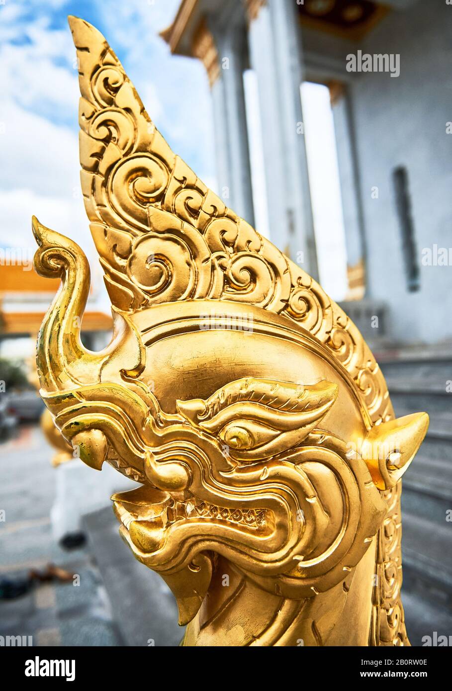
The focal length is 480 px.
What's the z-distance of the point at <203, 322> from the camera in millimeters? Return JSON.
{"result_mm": 684}

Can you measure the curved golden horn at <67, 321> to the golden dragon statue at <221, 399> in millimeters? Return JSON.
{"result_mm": 247}

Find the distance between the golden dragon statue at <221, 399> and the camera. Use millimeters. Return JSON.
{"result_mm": 666}

